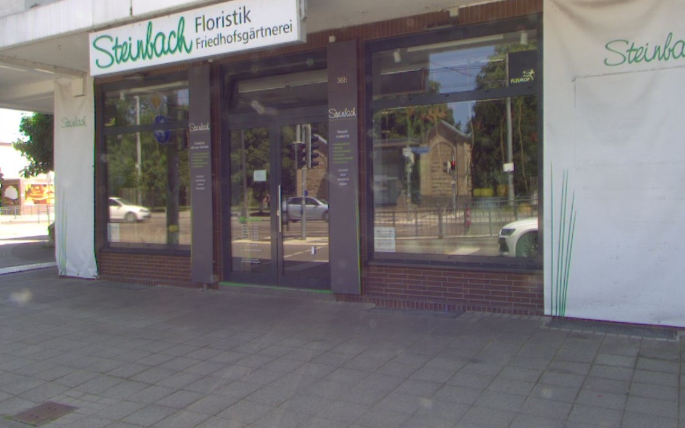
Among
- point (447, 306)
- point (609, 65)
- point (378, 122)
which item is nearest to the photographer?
point (609, 65)

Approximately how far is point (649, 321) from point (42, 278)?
9300 mm

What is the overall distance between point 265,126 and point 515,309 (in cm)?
395

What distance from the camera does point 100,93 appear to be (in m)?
9.71

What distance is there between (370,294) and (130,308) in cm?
304

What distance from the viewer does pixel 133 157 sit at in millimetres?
10425

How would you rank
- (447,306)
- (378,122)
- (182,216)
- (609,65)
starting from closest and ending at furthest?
(609,65) < (447,306) < (378,122) < (182,216)

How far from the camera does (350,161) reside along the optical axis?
7311 mm

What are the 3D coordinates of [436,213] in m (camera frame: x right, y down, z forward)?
(1.22, -0.01, 7.89)

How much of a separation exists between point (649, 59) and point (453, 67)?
2.91 meters

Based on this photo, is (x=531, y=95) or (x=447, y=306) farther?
(x=447, y=306)

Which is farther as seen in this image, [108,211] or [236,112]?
[108,211]

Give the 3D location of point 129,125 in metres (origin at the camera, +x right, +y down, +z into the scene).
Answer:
(-3.68, -1.47, 10.24)

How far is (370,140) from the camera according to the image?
736cm

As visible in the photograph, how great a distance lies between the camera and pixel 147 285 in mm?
9138

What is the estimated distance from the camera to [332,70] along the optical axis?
24.2 feet

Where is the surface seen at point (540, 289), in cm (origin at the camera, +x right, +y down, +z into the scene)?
(209, 76, 644)

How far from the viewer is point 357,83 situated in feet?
23.7

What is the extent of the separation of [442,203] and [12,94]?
8.26 m

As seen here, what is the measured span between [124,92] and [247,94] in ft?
6.83

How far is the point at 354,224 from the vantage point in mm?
7300

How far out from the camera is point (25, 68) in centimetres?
901

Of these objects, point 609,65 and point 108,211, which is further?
point 108,211
